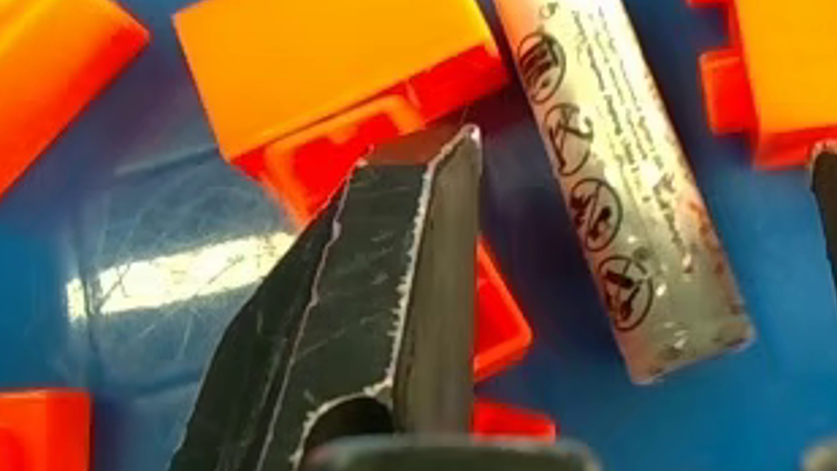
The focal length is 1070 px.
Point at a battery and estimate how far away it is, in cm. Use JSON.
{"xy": [624, 163], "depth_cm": 10.7}
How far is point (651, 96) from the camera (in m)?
0.111
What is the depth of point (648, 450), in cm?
11.0
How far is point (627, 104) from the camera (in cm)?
10.9
